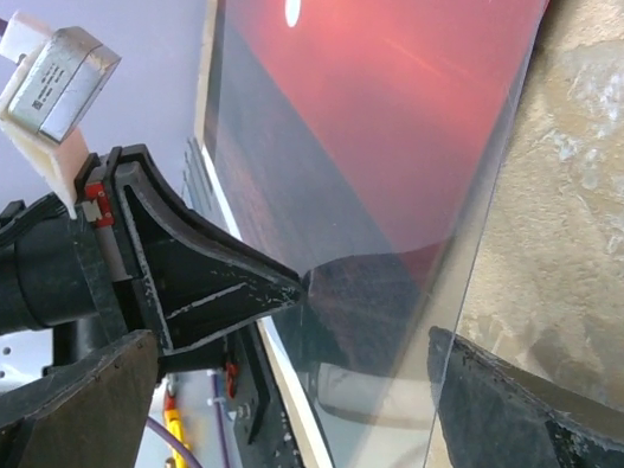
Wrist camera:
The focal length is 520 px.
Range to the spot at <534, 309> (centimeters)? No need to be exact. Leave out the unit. 15
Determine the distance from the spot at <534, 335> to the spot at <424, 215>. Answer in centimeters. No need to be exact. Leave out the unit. 6
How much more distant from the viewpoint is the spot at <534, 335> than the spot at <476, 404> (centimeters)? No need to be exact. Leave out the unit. 4
